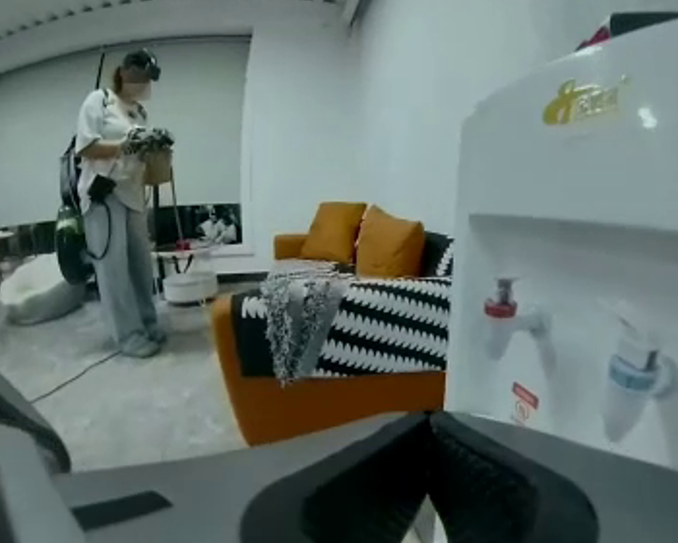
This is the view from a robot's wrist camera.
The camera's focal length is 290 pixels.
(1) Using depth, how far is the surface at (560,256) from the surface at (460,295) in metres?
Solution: 0.110 metres
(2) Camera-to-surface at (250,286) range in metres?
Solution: 3.077 metres
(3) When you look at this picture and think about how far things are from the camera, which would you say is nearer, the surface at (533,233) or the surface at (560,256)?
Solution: the surface at (560,256)
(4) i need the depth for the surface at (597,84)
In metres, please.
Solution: 0.098 metres
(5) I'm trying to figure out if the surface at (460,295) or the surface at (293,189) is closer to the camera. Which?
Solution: the surface at (460,295)
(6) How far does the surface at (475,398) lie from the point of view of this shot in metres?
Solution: 0.270 metres
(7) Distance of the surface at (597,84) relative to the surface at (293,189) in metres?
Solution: 2.901 metres
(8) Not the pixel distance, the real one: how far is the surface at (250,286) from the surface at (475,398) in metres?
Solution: 2.990 metres
